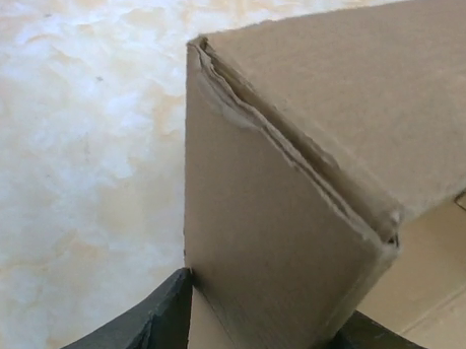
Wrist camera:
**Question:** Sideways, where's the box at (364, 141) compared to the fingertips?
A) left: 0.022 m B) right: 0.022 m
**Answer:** B

